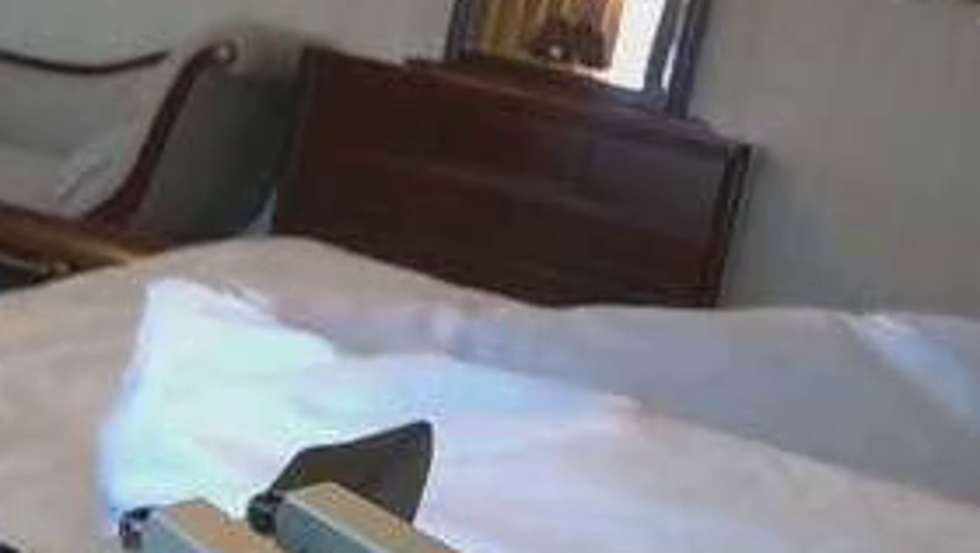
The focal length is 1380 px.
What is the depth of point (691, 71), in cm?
369.0
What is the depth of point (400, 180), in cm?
335.7
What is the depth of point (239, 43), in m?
3.169
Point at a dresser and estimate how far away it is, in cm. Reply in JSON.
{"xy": [470, 176], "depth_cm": 333.4}
